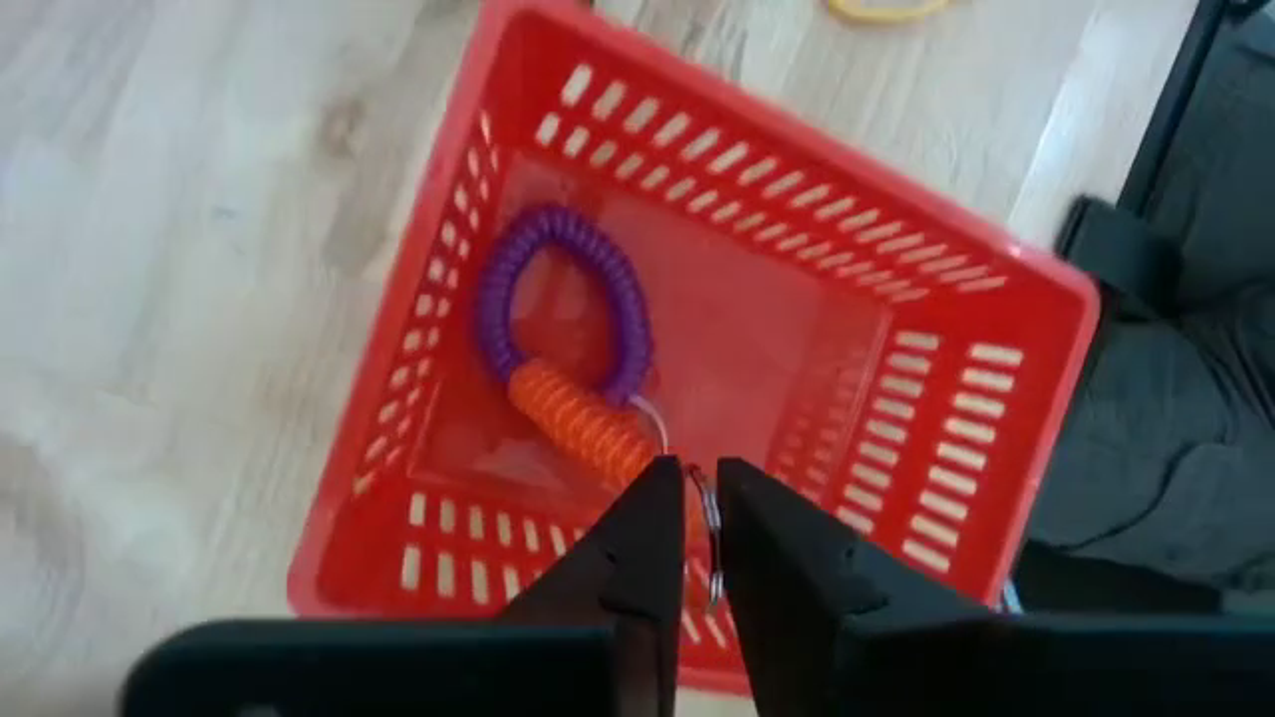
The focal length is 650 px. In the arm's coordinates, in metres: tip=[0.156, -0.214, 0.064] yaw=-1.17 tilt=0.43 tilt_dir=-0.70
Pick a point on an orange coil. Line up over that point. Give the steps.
Orange coil: pixel (582, 425)
Spot straight below the gripper: (622, 424)
Error right in the picture ≈ -0.009 m
Error up in the picture ≈ 0.000 m
Picture right, in the arm's axes = (cos(yaw), sin(yaw)) = (cos(-1.17), sin(-1.17)) = (0.390, -0.921)
Picture up, in the arm's axes = (-sin(yaw), cos(yaw)) = (0.921, 0.390)
Move = error right × picture right + error up × picture up = -0.009 × (0.390, -0.921) + 0.000 × (0.921, 0.390) = (-0.004, 0.008) m
New position = tip + move = (0.156, -0.214) + (-0.004, 0.008) = (0.152, -0.206) m
Length of the move = √((-0.004)² + 0.008²) = 0.009 m
Lined up to begin with (within 0.02 m)? 0.009 < 0.02, so yes
